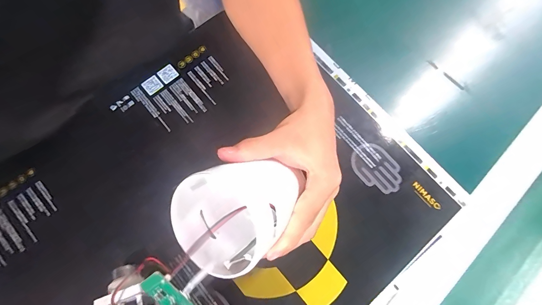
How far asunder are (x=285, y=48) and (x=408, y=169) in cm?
18.7

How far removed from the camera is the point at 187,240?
0.226m

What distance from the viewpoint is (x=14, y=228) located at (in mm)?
296

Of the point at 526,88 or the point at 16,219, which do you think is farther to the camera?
the point at 526,88

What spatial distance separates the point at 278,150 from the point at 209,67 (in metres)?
0.168

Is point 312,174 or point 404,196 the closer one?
point 312,174

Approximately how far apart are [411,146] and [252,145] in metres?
0.199

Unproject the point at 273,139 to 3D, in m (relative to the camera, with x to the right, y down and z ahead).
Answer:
(0.002, -0.010, 0.237)

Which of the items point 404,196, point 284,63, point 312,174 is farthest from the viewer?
point 404,196

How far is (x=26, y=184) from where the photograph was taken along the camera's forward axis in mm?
307

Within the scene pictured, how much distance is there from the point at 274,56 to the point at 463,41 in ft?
0.931

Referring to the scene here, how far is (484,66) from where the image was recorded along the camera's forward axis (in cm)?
36.8

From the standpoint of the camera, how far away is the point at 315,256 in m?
0.296

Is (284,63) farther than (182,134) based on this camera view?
No

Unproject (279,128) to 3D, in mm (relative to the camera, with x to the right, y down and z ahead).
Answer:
(7, -21, 243)

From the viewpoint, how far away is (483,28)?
374 millimetres

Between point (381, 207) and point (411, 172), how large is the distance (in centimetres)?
5.5

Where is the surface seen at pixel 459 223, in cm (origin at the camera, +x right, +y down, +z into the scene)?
(19.7, 7.4, 30.1)

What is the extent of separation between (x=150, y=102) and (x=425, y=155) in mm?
320

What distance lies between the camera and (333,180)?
231 mm

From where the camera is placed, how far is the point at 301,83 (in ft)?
0.897

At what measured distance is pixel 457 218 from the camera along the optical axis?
11.97 inches

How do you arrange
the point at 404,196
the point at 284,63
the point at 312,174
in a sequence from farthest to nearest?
the point at 404,196
the point at 284,63
the point at 312,174
